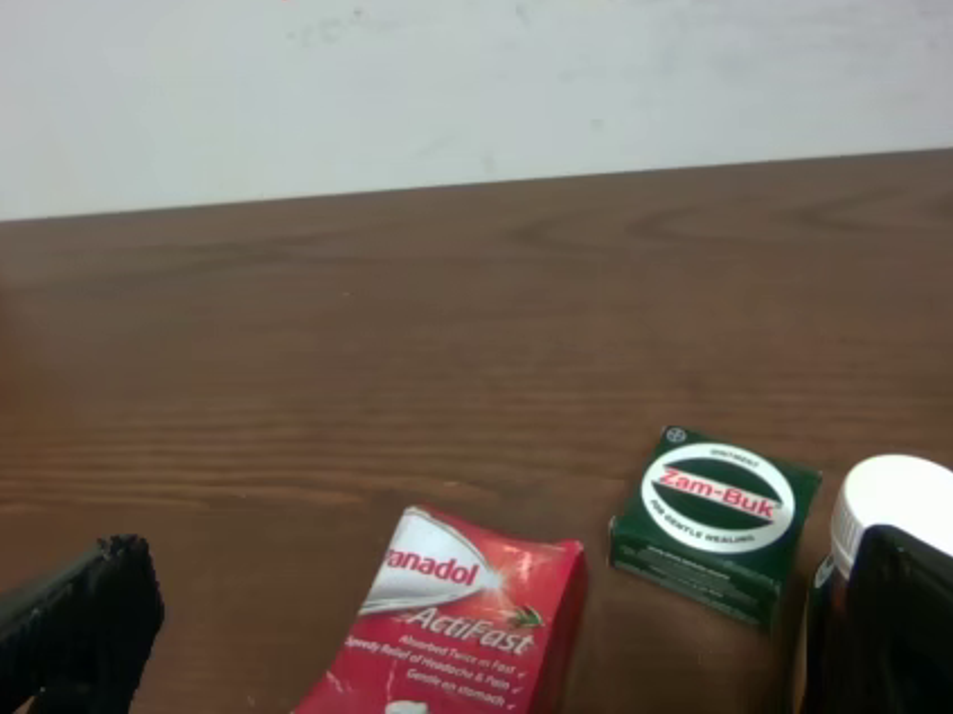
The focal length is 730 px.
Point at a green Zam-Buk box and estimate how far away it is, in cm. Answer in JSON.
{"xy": [708, 525], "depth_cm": 26.6}
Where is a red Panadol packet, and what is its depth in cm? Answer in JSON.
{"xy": [462, 634], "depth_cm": 22.9}
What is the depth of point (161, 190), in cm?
66.1
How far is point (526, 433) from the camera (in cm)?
35.5
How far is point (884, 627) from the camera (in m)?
0.09
